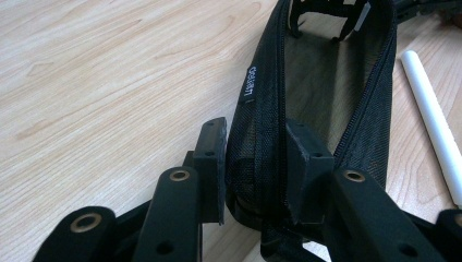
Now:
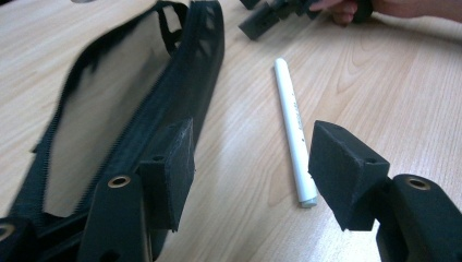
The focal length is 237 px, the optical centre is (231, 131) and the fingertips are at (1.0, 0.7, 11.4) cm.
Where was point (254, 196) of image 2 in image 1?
[401, 190]
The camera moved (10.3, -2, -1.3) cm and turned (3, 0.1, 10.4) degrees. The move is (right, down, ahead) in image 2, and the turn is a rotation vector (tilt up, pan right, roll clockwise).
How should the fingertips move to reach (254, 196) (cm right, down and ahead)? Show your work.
In image 1: (401, 190)
Lens distortion: small
With the camera's turn undone = (401, 190) rotated by (-3, -0.1, -10.4) degrees = (411, 171)
Shift in x = 411 - 254 = 157 px
Pixels from centre = 411 - 231 = 180 px
Depth = (focal length · move right - pixels from centre · move ahead) / shift = (237 · 10.3 - 180 · (-1.3)) / 157 = (2441.1 - (-234)) / 157 = 2675.1 / 157 = 17.0 cm
Right of the camera = (x - centre x) · depth / focal length = (254 - 231) · 17.0 / 237 = 1.6 cm
Down from the camera = (y - centre y) · depth / focal length = (196 - 131) · 17.0 / 237 = 4.7 cm
Offset = (right, down, depth) - fingertips = (1.6, 4.7, 17.0) - (1.0, 0.7, 11.4) = (0.6, 4.0, 5.6) cm
Is that point where the fingertips would close? no
